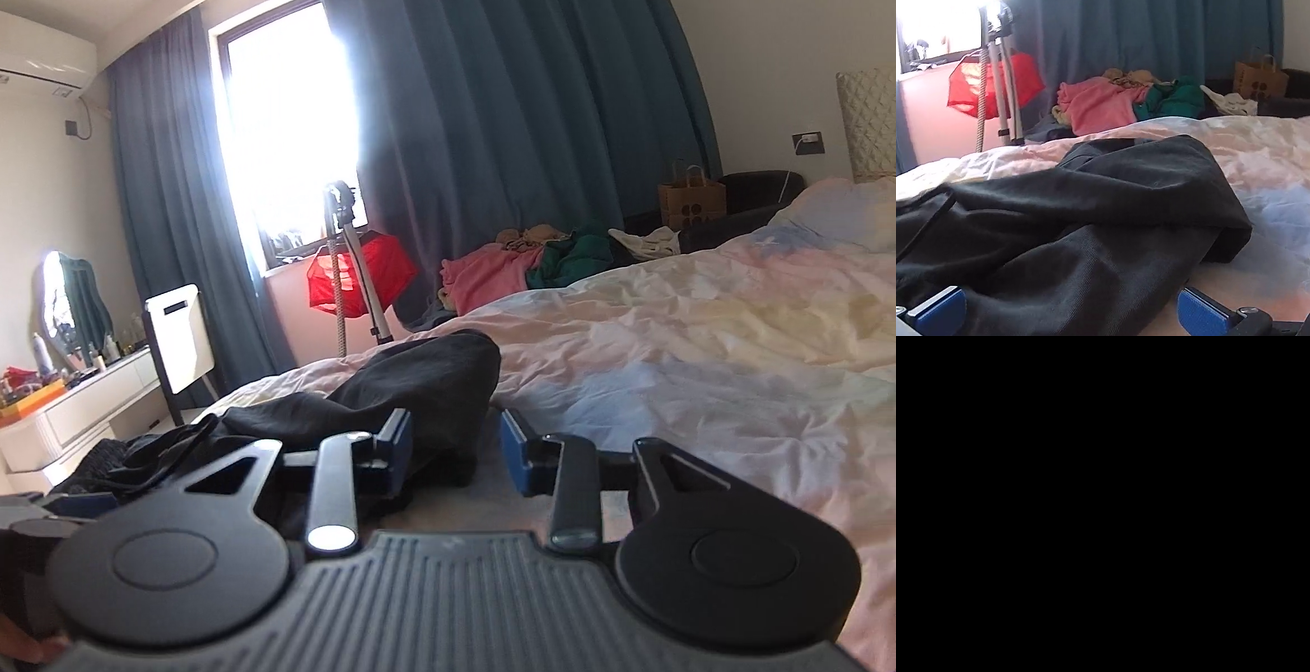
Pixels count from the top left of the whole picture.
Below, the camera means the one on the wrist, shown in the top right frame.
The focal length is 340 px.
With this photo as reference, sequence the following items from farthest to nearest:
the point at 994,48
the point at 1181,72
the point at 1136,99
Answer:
the point at 1181,72
the point at 1136,99
the point at 994,48

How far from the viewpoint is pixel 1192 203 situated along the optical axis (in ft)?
1.070

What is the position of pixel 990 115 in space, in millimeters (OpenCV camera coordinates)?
(-482, -238, 1388)

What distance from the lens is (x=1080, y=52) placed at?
1.738m

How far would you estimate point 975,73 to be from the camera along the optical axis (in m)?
1.332

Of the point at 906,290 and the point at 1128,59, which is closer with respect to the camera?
the point at 906,290

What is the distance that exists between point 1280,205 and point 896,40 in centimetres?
198.3

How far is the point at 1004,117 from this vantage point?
4.617ft

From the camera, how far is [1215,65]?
1.911 metres

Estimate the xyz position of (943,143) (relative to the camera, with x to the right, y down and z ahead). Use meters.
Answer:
(-0.906, -0.158, 1.768)

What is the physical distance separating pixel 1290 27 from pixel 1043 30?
1.596m

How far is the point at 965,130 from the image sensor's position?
5.821 ft

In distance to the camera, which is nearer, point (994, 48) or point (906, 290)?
point (906, 290)

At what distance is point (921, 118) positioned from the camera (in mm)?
1702

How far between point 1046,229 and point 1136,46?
1.667 metres

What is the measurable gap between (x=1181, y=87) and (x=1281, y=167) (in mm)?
951

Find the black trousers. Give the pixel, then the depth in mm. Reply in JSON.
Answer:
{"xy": [1051, 220], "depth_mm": 358}

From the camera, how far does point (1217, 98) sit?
1.549 metres
